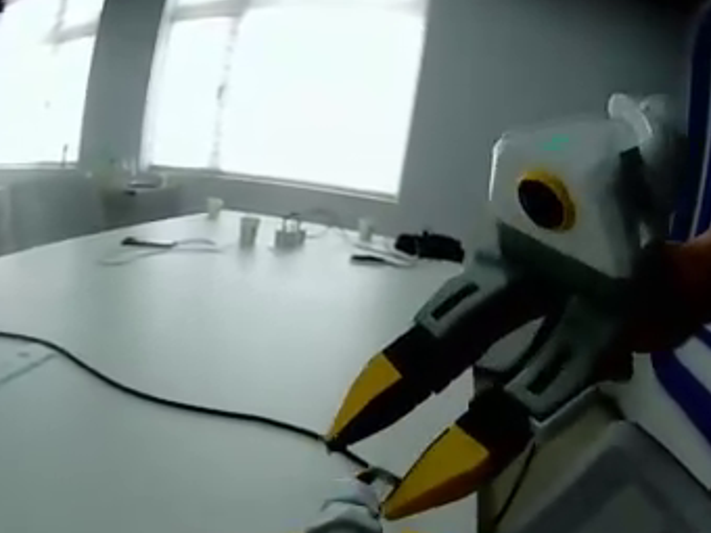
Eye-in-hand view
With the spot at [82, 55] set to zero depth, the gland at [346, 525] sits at -2.826 metres.
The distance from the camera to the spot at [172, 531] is 0.283 metres.
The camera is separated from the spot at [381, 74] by 2.454 metres.
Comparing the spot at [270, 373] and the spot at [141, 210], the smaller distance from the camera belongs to the spot at [270, 373].
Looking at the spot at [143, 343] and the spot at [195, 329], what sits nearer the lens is the spot at [143, 343].
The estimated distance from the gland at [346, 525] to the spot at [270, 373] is 0.508 metres.
